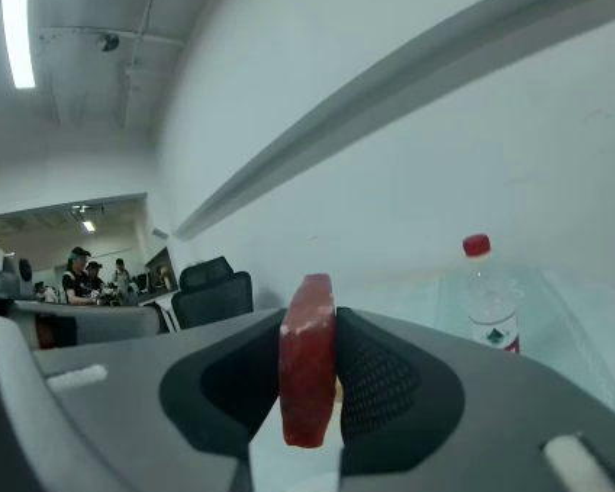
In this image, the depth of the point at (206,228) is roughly 209.1 centimeters.
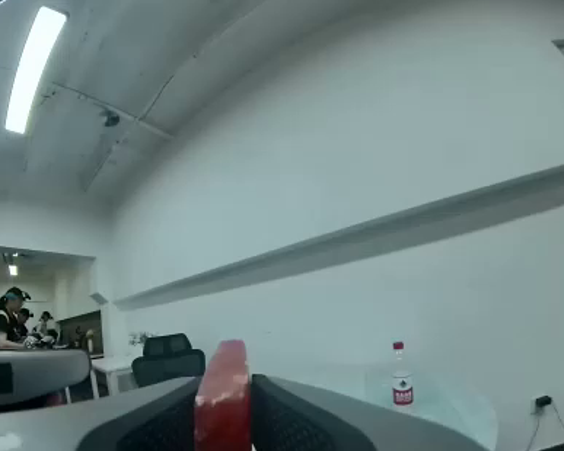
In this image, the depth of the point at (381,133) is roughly 121.5 centimeters.
